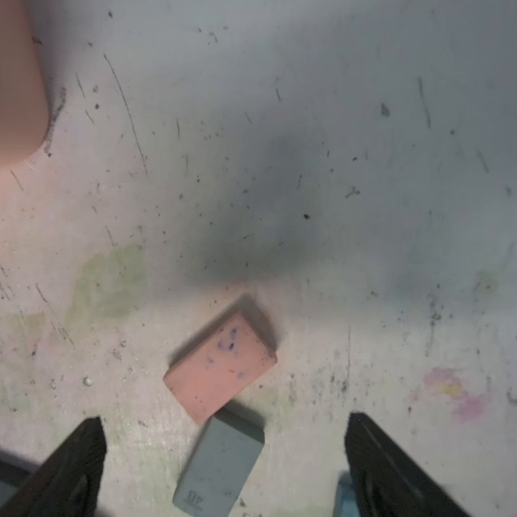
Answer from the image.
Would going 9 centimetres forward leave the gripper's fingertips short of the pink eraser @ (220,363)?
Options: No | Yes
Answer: No
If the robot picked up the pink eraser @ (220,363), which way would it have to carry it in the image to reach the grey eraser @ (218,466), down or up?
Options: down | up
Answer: down
